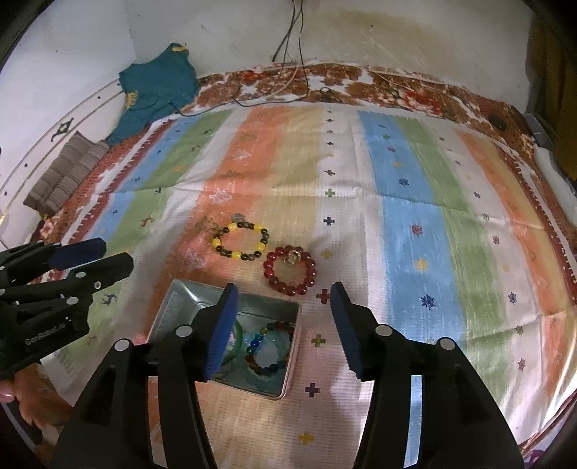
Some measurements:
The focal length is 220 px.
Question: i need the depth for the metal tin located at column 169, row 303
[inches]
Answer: I'd say 8.1 inches.

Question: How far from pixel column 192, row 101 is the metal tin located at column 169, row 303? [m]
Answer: Looks like 0.864 metres.

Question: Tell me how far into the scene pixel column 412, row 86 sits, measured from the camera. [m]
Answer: Estimated at 0.623 metres.

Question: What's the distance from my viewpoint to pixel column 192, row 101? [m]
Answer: About 0.734 metres from the camera.

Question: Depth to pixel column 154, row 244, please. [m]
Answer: 0.322 metres.

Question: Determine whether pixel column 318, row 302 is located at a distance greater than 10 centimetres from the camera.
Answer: yes

